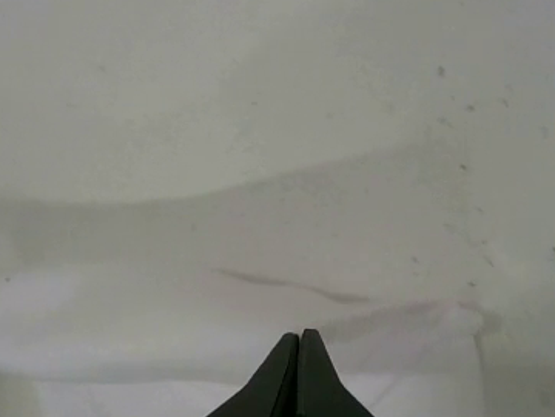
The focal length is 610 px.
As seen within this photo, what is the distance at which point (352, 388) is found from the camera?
27.1 cm

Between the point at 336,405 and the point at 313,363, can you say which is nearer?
the point at 336,405

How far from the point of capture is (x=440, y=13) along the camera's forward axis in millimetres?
246

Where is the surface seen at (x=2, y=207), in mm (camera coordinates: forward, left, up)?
(487, 213, 0)

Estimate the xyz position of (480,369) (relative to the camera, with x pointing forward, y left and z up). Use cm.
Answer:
(23.2, -8.1, -6.4)

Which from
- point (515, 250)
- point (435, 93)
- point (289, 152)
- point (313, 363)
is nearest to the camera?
point (313, 363)

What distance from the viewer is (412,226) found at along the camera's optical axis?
0.25 meters

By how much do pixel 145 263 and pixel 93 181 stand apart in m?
0.07

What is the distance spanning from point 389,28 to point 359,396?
161mm

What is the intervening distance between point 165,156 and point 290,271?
11.1 cm

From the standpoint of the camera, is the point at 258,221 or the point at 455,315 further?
the point at 258,221

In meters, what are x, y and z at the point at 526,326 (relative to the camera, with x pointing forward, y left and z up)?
(0.220, -0.094, -0.044)

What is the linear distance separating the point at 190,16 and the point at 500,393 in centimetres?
24.9

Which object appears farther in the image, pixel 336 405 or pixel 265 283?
pixel 265 283

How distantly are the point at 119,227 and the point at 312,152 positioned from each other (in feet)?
0.51

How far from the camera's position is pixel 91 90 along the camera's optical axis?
1.331 feet

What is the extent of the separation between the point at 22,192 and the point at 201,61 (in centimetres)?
20.8

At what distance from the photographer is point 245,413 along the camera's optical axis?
0.305 ft

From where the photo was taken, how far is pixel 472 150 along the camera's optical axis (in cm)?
23.6

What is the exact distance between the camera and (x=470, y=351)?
234 mm

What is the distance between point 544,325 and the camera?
21.6 cm

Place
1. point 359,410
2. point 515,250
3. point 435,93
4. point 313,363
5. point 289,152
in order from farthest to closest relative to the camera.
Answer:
point 289,152 > point 435,93 > point 515,250 > point 313,363 > point 359,410

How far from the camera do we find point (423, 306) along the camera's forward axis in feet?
0.82
